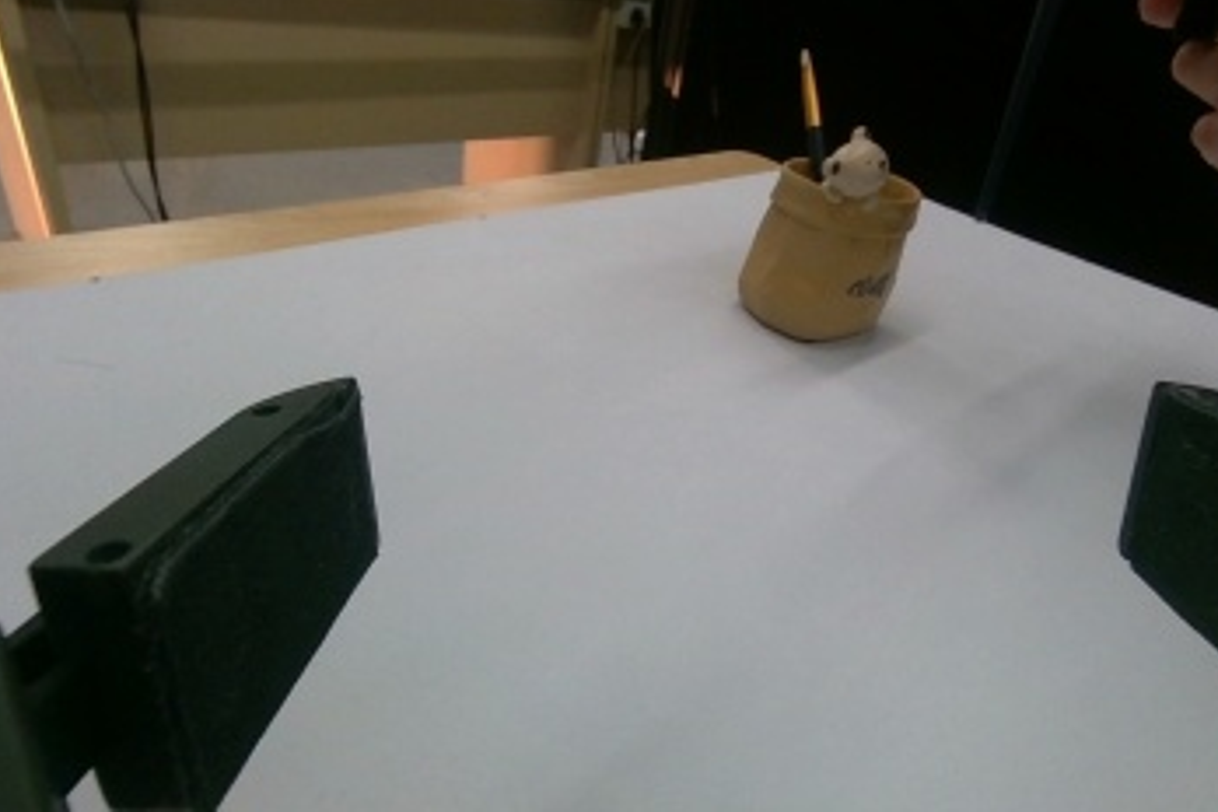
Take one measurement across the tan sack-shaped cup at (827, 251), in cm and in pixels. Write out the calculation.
Actual span ≈ 7.2 cm
Endpoints: (794, 338), (847, 201)
Apparent span = √((847 − 794)² + (338 − 201)²) = 147 px
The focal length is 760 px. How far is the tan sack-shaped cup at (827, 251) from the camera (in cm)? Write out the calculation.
Distance = focal length × actual span ÷ apparent span = 760 × 7.2 ÷ 147 = 37.2 cm
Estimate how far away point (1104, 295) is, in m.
0.534
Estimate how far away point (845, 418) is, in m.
0.340
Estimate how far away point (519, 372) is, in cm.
32.3
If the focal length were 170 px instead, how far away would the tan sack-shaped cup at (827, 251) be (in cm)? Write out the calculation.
Distance = focal length × actual span ÷ apparent span = 170 × 7.2 ÷ 147 = 8.3 cm
